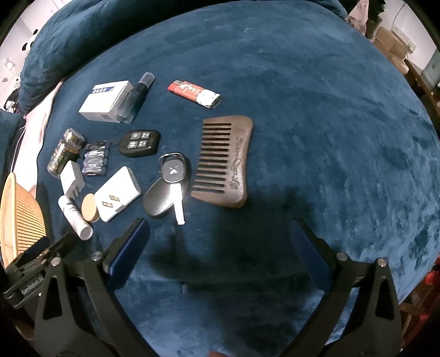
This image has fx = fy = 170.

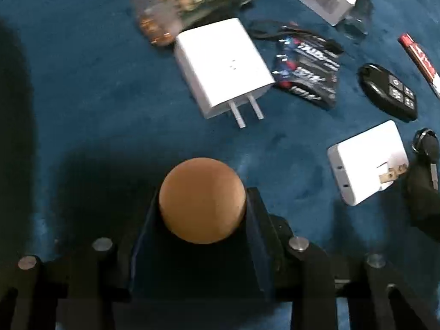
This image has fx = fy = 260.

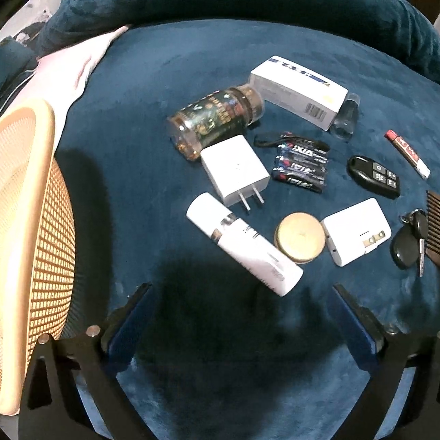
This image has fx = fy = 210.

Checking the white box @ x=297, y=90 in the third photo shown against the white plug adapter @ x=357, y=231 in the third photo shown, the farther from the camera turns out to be the white box.
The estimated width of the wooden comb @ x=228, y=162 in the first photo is fifty millimetres.
